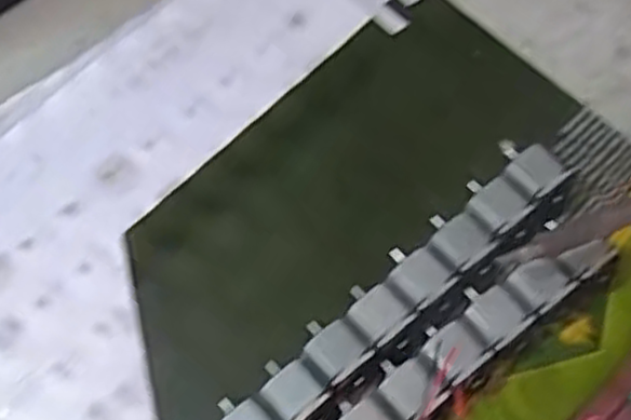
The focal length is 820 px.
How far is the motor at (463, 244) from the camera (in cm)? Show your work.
Endpoints: (442, 257), (478, 225)
Actual span ≈ 1.7 cm
Span in pixels = sqrt((478 - 442)^2 + (257 - 225)^2) = 48 px
Depth = focal length * actual span / span in pixels = 820 * 1.7 / 48 = 29.0 cm
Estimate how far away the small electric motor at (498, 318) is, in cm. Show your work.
Endpoints: (482, 294), (515, 334)
Actual span ≈ 1.8 cm
Span in pixels = sqrt((515 - 482)^2 + (334 - 294)^2) = 52 px
Depth = focal length * actual span / span in pixels = 820 * 1.8 / 52 = 28.4 cm
